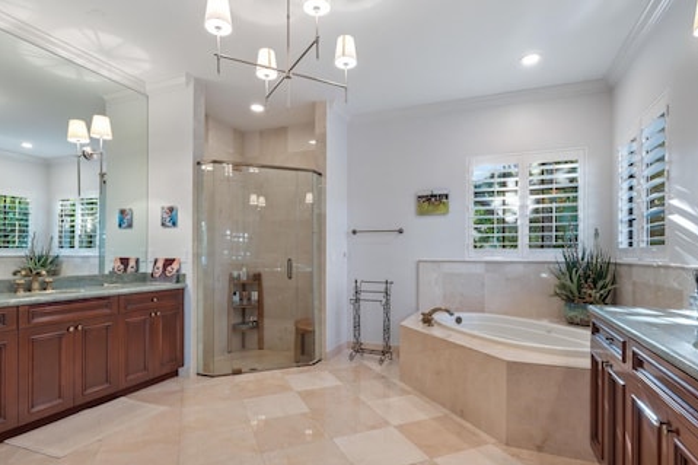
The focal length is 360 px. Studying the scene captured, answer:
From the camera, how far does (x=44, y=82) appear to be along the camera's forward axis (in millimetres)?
2888

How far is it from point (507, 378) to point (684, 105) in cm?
192

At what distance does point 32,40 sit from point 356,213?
321cm

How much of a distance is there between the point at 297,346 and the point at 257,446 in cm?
176

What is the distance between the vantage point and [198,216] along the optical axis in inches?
136

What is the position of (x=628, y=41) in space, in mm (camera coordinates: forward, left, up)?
(2800, -2121, 1443)

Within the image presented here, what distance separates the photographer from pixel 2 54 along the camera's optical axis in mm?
2582

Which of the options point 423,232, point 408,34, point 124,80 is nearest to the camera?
point 408,34

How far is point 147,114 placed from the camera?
357 centimetres

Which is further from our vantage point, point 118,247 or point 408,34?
point 118,247

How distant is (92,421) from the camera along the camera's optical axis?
2.42 m

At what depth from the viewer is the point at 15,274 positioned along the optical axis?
103 inches

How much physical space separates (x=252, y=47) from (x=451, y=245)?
2731mm

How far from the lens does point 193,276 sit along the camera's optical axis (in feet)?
11.2

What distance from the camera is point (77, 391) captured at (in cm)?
250

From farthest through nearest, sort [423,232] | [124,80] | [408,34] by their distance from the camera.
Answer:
[423,232], [124,80], [408,34]

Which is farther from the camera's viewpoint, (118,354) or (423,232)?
(423,232)

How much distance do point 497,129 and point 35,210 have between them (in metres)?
4.22

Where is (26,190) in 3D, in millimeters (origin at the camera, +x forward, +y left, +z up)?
(2708, 2422, 312)

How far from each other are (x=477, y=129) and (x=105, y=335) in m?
3.97

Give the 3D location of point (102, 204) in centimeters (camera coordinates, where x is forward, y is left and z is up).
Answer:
(325, 222, 24)

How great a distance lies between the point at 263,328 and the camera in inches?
158

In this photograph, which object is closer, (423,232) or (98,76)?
(98,76)
